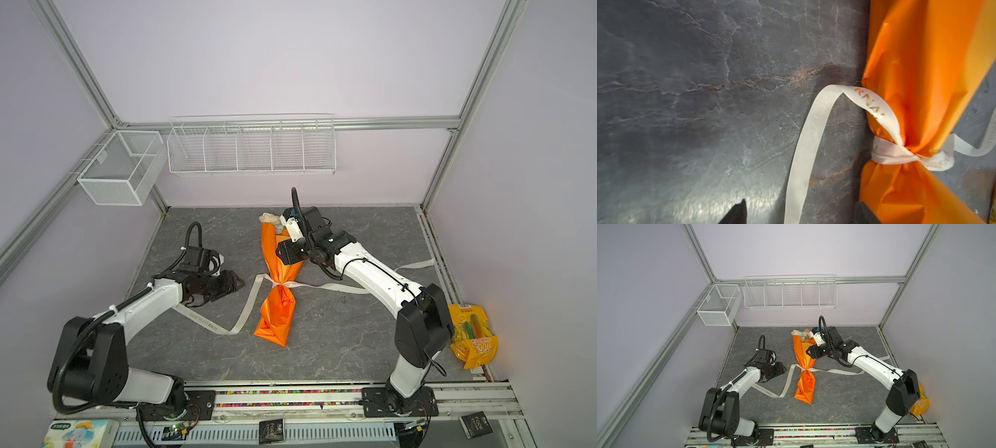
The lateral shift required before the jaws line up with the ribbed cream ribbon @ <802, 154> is 8 millimetres right.
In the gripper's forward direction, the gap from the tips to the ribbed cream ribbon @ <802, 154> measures 76 millimetres.
